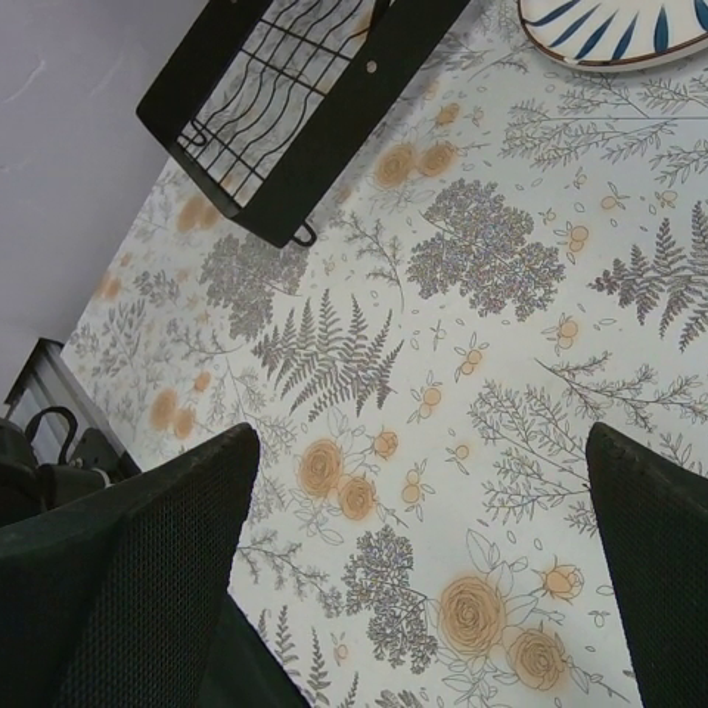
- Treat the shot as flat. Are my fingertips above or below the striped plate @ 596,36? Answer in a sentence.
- In the shot, the fingertips are below the striped plate @ 596,36.
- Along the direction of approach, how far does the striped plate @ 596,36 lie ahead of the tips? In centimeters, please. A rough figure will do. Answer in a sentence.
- The axial distance from the jaws to the striped plate @ 596,36 is 31 centimeters.
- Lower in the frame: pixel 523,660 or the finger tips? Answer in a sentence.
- In the frame, pixel 523,660 appears lower than the finger tips.
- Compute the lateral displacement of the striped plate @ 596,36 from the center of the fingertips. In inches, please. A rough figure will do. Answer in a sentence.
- The side-to-side move that centers the gripper on the striped plate @ 596,36 is 4 inches to the right.
